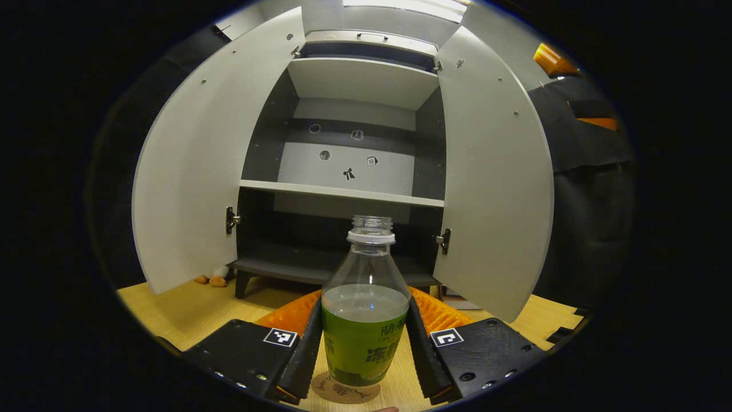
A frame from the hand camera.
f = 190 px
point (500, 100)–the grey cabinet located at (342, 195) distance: 348 millimeters
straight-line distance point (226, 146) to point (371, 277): 327 millimeters
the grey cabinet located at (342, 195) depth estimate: 340 millimeters
